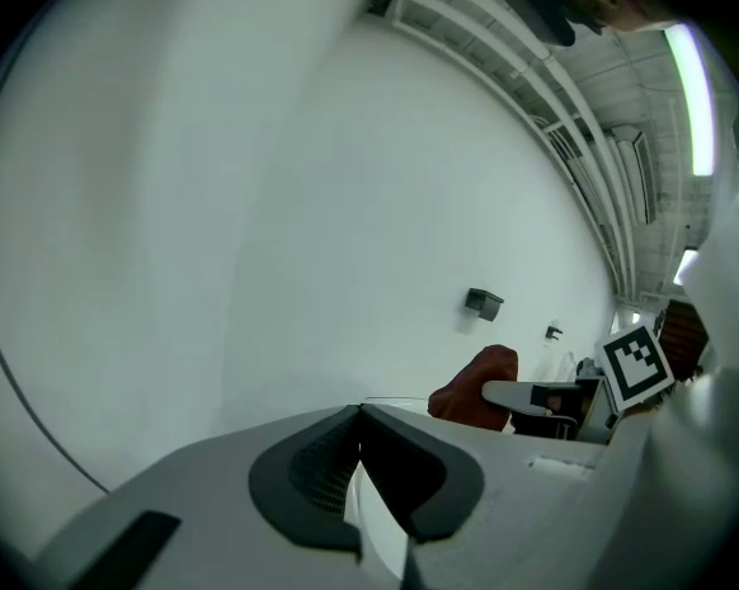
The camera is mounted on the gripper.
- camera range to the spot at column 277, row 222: 24 inches
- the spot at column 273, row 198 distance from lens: 23 inches
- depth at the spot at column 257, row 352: 26 inches
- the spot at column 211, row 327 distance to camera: 21 inches
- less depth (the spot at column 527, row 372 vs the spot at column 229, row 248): the spot at column 229, row 248
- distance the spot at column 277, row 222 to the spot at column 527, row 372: 76 inches
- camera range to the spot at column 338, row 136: 24 inches
